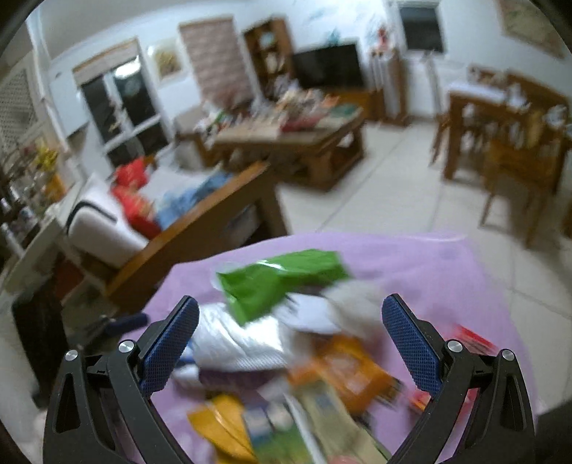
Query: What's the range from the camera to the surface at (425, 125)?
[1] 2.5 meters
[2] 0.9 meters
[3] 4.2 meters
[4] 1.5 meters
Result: [1]
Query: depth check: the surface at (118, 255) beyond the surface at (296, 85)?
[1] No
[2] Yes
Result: [1]
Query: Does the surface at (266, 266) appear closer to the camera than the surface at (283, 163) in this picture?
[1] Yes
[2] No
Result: [1]
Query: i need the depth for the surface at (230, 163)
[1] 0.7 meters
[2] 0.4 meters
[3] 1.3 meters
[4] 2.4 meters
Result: [4]
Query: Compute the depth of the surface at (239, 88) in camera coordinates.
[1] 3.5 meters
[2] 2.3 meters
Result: [1]
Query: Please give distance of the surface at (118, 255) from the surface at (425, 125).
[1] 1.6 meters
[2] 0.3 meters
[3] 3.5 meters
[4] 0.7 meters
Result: [3]
